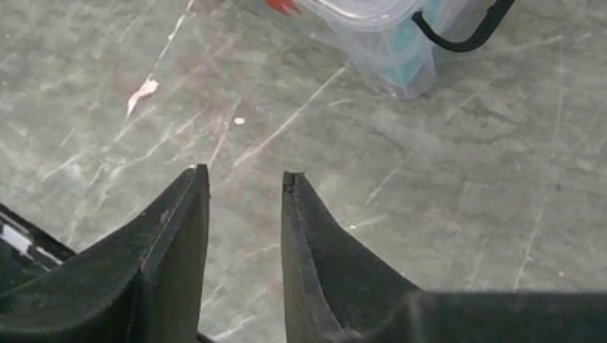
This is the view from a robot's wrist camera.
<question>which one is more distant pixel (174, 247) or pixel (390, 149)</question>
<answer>pixel (390, 149)</answer>
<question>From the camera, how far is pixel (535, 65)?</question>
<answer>40.4 cm</answer>
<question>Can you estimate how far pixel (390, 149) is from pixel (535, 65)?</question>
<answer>10.3 cm</answer>
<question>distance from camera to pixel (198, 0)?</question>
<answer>48.3 cm</answer>
